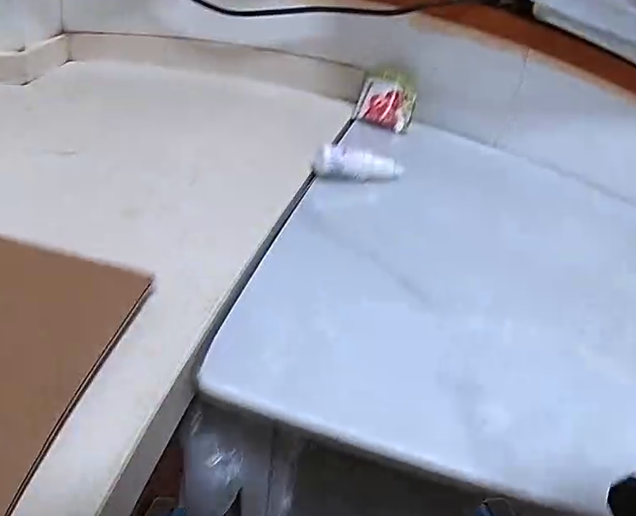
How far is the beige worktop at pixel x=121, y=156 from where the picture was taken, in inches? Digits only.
16.5
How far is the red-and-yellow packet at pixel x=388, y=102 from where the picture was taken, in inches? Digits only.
20.2
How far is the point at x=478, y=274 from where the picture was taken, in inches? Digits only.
14.1
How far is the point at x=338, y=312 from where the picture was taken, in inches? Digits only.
12.3
